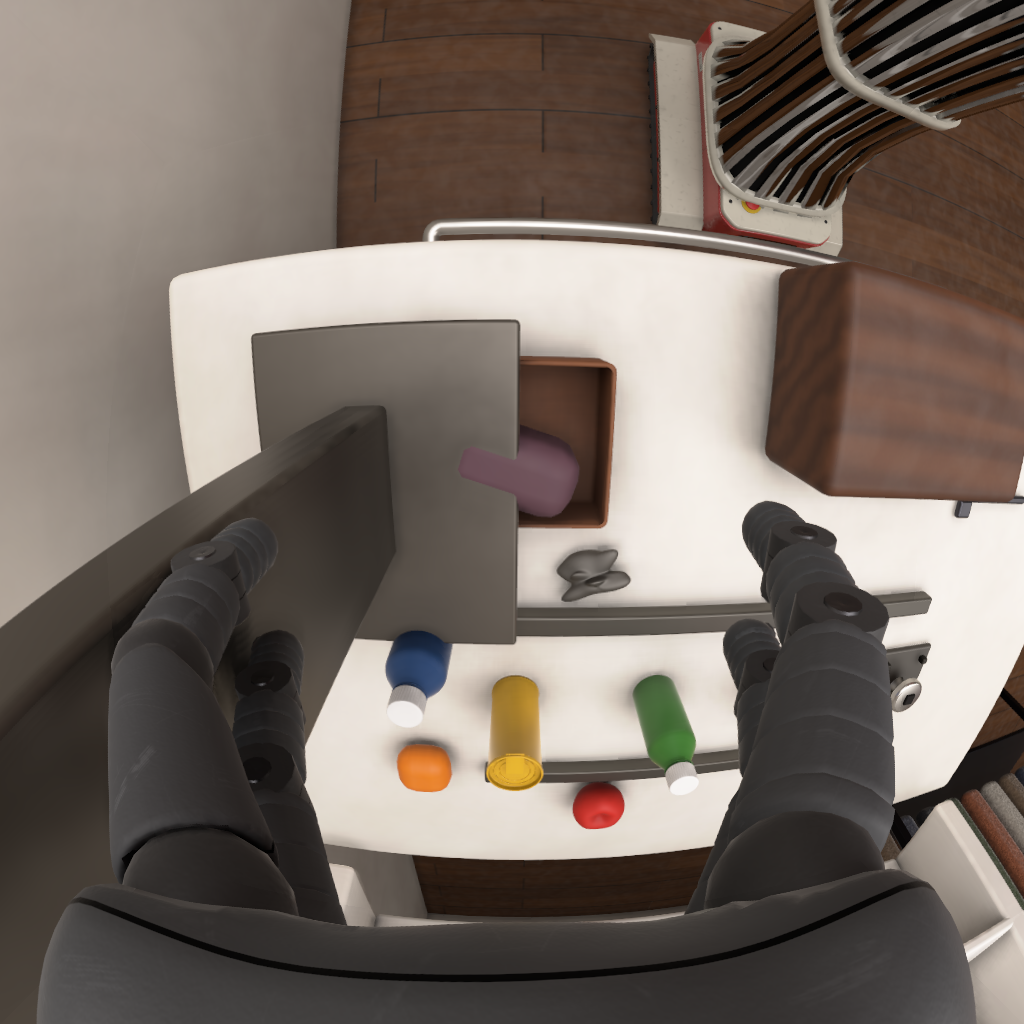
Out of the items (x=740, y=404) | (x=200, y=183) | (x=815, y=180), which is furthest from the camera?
(x=815, y=180)

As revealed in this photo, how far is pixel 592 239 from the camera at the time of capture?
3.631ft

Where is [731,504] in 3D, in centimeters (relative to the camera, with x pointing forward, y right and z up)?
(38.8, 17.6, 0.6)

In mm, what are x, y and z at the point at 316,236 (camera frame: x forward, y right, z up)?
(981, -435, 613)

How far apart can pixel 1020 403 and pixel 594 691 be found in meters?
0.45

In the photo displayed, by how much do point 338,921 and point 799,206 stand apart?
1215 millimetres

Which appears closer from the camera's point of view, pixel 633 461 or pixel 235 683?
pixel 235 683

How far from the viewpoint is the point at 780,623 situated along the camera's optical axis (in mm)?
85

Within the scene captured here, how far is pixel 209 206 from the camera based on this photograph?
569 mm

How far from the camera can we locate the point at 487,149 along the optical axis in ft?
3.37

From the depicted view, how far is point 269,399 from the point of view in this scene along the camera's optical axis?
298 millimetres

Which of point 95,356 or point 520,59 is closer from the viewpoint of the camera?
point 95,356

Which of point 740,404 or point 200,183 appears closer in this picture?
point 740,404

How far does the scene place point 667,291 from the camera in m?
0.33

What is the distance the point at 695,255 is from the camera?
0.33 metres

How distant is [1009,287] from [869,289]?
1805 millimetres

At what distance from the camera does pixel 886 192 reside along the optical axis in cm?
99.9

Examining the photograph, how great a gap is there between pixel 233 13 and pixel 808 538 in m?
1.00

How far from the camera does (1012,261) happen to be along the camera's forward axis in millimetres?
1013

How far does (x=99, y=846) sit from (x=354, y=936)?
0.261ft

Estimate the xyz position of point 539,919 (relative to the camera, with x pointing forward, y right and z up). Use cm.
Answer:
(215.7, 14.7, -217.6)

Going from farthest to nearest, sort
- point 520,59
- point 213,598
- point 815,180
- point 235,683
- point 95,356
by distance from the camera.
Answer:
point 520,59 > point 815,180 > point 95,356 > point 235,683 > point 213,598

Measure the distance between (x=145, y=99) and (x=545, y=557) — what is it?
2.326 ft
